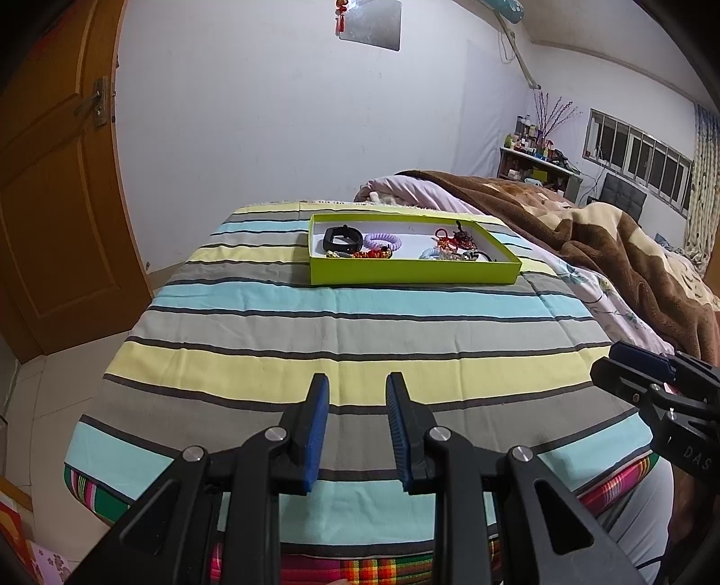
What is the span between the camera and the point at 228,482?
0.063m

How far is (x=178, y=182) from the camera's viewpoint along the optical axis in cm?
96.1

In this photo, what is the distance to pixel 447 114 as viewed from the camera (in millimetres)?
1456

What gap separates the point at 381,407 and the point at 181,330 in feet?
0.657

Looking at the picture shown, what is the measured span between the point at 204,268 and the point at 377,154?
141.5 centimetres

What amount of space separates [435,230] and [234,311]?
0.337 metres

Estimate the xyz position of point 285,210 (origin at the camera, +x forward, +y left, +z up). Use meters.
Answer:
(0.499, 0.136, 0.191)

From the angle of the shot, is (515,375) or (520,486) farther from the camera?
(515,375)

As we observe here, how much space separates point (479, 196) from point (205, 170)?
1122 millimetres

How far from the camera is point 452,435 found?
0.076 m

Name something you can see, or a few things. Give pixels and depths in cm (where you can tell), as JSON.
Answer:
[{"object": "lilac coil hair tie", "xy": [383, 240]}, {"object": "lime-green tray", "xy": [414, 273], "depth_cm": 30.8}, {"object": "black band", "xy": [343, 239]}, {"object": "striped cloth", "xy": [360, 329], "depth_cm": 25.5}, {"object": "brown blanket", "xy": [608, 243]}]

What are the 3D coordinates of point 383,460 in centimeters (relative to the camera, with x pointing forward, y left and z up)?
(15.6, -1.8, -9.5)

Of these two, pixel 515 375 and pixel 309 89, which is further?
pixel 309 89

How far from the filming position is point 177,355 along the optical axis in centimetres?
20.7

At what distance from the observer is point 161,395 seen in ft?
0.568

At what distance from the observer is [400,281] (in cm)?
31.2

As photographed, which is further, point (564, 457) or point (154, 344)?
point (154, 344)

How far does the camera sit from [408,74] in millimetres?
1156
